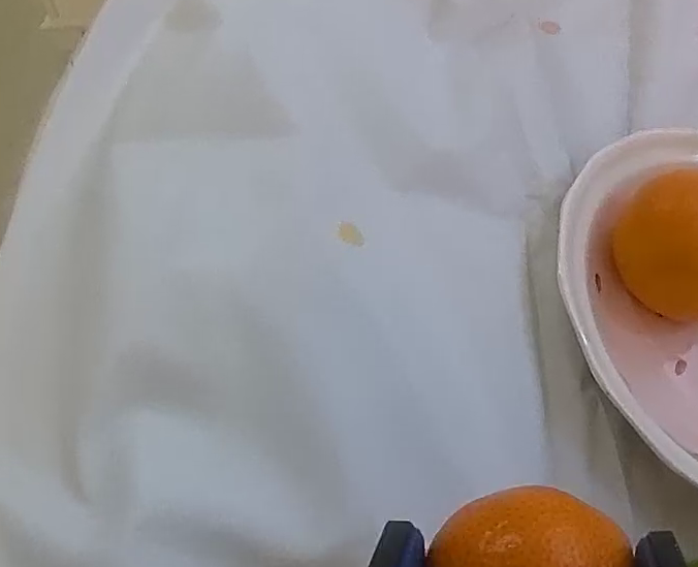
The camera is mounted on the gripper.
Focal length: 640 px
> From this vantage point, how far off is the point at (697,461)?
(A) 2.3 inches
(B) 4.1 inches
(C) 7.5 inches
C
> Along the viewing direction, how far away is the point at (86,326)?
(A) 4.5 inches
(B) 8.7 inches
B
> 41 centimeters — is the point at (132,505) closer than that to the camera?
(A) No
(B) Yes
B
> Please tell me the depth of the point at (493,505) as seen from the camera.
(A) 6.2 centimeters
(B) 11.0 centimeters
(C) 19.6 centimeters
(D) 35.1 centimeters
B
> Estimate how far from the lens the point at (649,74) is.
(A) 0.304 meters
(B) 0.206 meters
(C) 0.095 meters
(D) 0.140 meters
A
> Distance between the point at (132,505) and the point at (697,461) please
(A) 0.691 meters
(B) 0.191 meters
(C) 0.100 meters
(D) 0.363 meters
B
